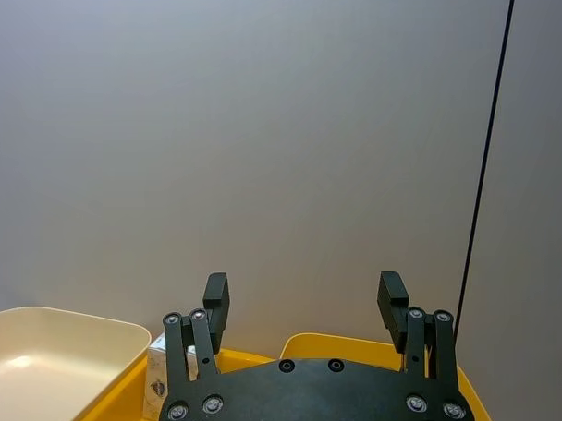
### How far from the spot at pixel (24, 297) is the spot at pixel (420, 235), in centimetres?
~58.1 cm.

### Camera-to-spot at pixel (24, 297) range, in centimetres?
~55.3 cm.

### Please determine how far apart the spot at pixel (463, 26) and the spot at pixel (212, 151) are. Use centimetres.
~31.4 cm.

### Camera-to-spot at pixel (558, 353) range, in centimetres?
~41.3 cm.

